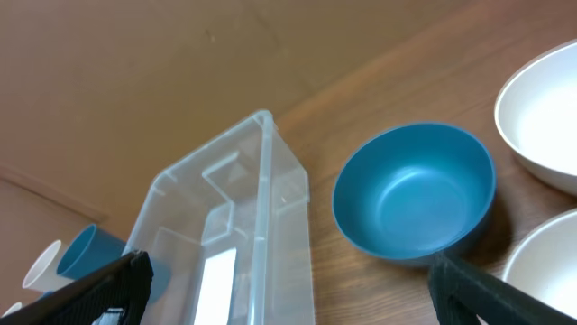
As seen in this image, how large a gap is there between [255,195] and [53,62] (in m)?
0.538

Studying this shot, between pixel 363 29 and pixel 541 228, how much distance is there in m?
0.489

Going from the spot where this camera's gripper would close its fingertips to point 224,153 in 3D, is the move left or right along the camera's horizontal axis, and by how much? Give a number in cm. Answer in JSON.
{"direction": "left", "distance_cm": 10.7}

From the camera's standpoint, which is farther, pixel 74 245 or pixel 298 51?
pixel 298 51

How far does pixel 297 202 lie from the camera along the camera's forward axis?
16.68 inches

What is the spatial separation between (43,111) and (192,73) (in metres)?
0.407

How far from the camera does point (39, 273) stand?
56.7cm

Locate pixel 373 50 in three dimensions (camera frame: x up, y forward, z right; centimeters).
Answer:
(23.3, 61.1, 18.4)

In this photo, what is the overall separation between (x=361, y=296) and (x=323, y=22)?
1.628 feet

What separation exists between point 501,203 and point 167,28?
0.623 metres

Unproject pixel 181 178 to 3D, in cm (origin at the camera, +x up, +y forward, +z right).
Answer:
(-3.2, 55.6, -19.8)

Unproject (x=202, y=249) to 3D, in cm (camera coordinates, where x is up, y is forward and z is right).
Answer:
(-16.5, 54.6, -15.6)

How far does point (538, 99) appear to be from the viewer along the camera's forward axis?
1.043 ft

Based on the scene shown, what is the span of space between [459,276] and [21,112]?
38.24 inches

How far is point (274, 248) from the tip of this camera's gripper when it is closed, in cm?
22.9

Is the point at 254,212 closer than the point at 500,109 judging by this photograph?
No

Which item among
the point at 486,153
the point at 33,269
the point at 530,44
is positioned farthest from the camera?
the point at 33,269

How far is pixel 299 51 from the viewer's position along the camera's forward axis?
2.022ft

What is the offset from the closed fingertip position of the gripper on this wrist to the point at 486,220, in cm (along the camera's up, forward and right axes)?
(-1.8, 16.1, 17.7)

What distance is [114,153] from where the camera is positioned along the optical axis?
810 millimetres

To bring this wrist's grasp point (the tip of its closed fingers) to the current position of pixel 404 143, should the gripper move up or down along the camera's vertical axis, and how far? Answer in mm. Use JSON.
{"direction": "up", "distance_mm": 56}

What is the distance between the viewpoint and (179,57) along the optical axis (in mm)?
624

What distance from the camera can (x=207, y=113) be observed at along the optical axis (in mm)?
720

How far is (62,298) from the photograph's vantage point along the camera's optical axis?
0.064 metres

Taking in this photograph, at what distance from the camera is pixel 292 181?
435mm

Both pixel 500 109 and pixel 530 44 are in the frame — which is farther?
pixel 530 44

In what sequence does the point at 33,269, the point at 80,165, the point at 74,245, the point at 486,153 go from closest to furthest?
the point at 486,153
the point at 74,245
the point at 33,269
the point at 80,165
